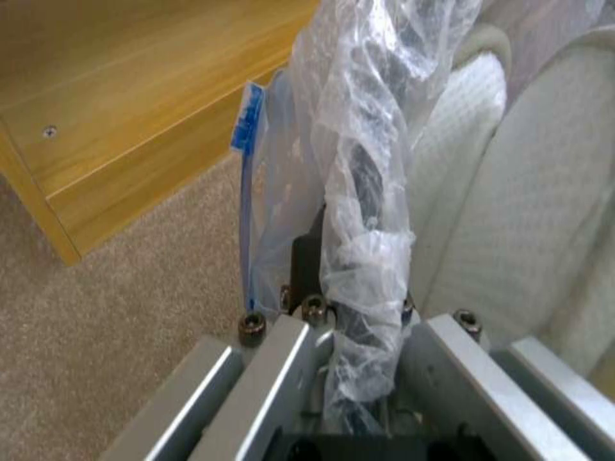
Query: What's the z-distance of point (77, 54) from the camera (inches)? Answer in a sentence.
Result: The z-distance from the camera to point (77, 54) is 16.0 inches.
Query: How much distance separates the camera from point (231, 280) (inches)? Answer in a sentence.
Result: Point (231, 280) lies at roughly 16.2 inches from the camera.
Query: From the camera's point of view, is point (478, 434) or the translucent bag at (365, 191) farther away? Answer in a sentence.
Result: Of the two, the translucent bag at (365, 191) and point (478, 434), the farther is the translucent bag at (365, 191).
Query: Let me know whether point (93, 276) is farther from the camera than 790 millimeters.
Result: No.
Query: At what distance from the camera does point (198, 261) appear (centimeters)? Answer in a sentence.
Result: Point (198, 261) appears at a camera distance of 41.4 centimeters.
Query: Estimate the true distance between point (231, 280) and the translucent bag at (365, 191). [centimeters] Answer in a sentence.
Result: As the crow flies, point (231, 280) to the translucent bag at (365, 191) is 33.3 centimeters.
